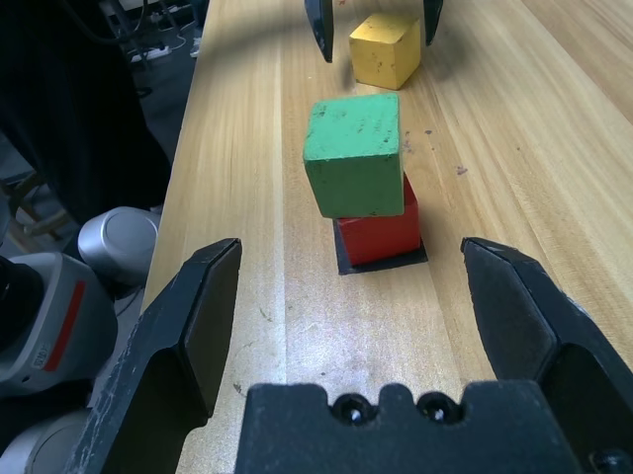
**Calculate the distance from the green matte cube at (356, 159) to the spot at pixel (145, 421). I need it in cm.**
12 cm.

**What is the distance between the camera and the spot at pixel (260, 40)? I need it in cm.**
41 cm.

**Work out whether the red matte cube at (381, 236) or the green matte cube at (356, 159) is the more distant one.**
The red matte cube.

